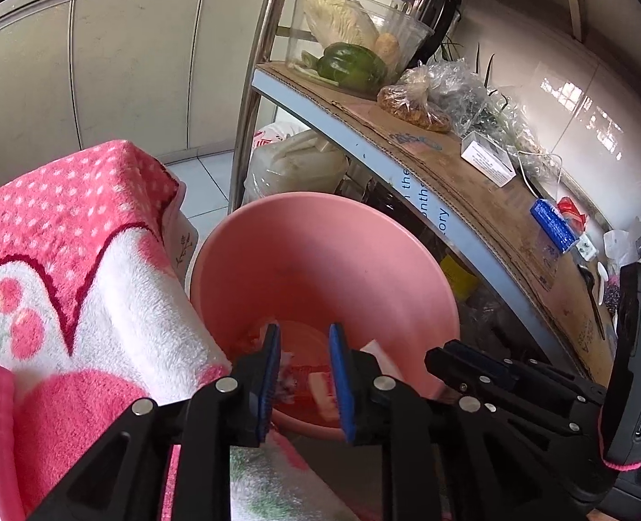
Please compare the spot at (500, 256) and the spot at (174, 137) and say which is nearer to the camera. The spot at (500, 256)
What distance is the spot at (195, 383) from the camera at? Give it in cm. 10.2 cm
Looking at this photo, is the spot at (94, 427) or the spot at (220, 161) farther from where the picture was taken? The spot at (220, 161)
Give me the depth of the spot at (96, 179). Give it in cm. 15.6 cm
please estimate depth for the spot at (190, 156)
Give it in cm. 94.9 cm
how far the spot at (190, 156) from the spot at (195, 383)
Give it in cm. 105.9 cm
